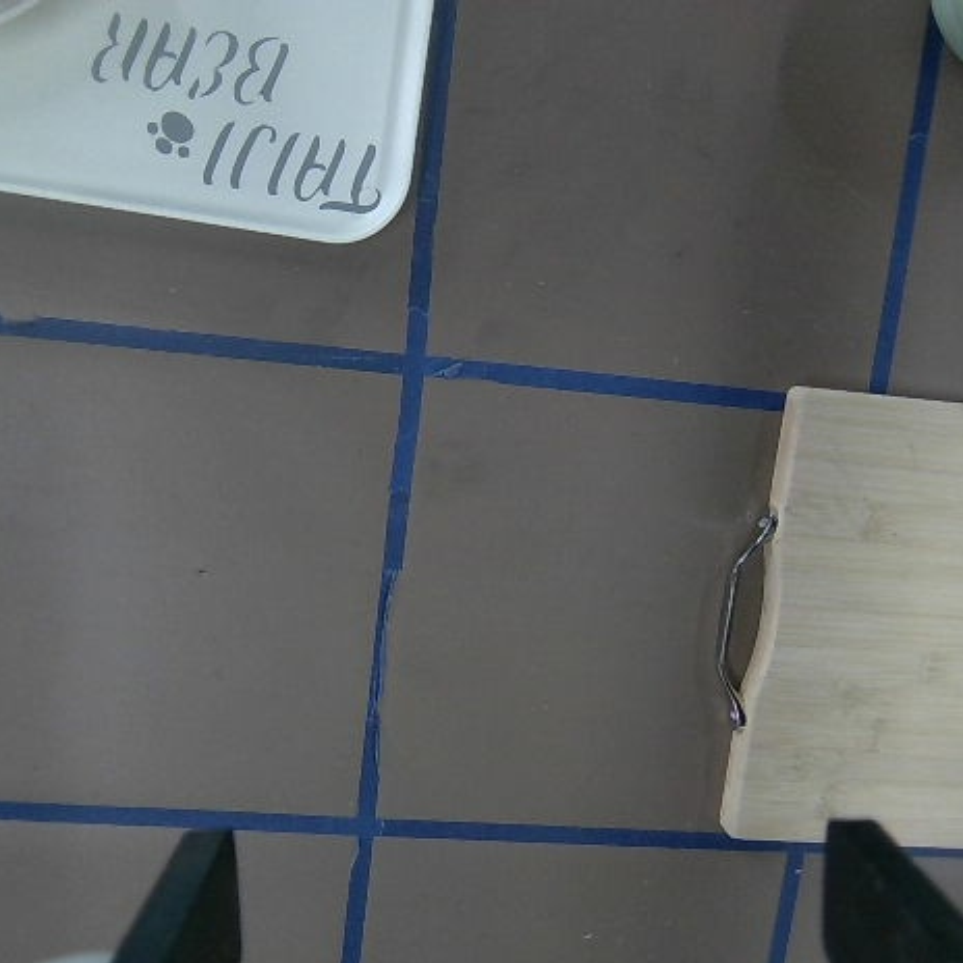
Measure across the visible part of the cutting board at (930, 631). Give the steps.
True size ≈ 23.4 cm
Opposite edges: (909, 843), (954, 403)
Size in the image = √((954 - 909)² + (843 - 403)²) = 442 px
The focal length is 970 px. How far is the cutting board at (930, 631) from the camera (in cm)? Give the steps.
Depth = focal length × true size / size in the image = 970 × 23.4 / 442 = 51.4 cm
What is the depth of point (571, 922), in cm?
51.8
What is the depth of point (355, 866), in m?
0.499
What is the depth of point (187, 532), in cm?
46.1
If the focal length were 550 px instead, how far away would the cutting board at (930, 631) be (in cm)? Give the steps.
Depth = focal length × true size / size in the image = 550 × 23.4 / 442 = 29.1 cm
